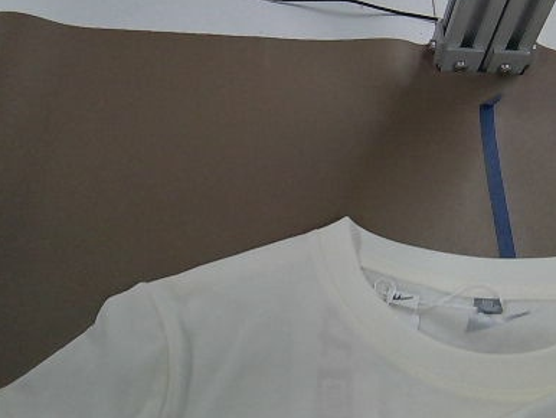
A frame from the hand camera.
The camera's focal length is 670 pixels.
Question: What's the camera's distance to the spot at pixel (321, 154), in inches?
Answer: around 17.6 inches

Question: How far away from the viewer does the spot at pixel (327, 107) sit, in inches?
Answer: around 18.5 inches

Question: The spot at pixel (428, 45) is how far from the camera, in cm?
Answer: around 49.7 centimeters

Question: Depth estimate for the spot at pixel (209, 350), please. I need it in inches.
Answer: around 14.5 inches

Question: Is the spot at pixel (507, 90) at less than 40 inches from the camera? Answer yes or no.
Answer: yes

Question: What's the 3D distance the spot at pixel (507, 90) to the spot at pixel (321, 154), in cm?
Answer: around 15.2 centimeters

